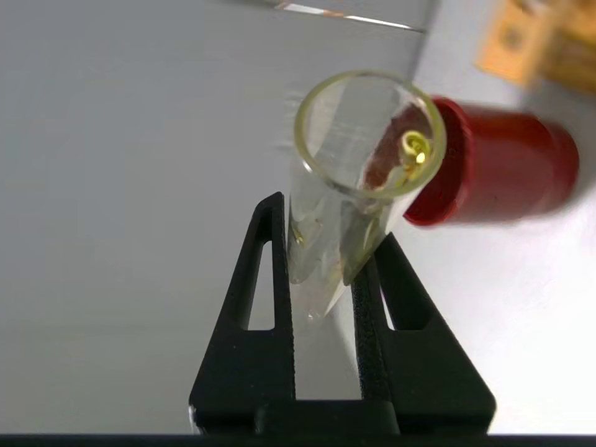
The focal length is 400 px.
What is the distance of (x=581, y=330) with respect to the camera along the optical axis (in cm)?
25.4

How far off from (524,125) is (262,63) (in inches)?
9.10

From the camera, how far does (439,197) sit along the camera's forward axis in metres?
0.276

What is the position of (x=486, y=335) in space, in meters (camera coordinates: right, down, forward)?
(0.149, 0.089, 0.324)

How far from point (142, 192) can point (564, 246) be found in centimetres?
37.6

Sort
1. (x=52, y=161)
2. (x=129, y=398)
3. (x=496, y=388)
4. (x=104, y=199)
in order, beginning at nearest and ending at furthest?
(x=496, y=388), (x=52, y=161), (x=104, y=199), (x=129, y=398)

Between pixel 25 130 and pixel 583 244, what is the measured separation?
45.0 centimetres

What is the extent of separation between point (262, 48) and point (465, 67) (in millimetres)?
178

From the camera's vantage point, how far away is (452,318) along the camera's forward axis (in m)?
0.360

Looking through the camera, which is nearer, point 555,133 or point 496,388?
point 555,133

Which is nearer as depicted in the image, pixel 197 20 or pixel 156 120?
pixel 197 20

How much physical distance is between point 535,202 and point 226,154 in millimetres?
284

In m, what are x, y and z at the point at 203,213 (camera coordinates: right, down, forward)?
(-0.109, -0.012, 0.456)

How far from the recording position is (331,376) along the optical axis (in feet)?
2.319

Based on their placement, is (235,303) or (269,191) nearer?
(235,303)

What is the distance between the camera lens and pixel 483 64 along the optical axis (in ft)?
0.691

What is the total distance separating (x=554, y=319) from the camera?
271 mm

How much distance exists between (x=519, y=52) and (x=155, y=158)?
0.328 meters

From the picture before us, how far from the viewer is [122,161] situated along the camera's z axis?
0.395m

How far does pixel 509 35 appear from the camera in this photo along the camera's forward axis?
0.196 metres

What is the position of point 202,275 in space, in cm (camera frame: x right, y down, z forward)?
(-12.4, 6.7, 51.2)

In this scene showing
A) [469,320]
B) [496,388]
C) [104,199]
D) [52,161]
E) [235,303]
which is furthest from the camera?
[104,199]

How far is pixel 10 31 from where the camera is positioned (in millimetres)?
309
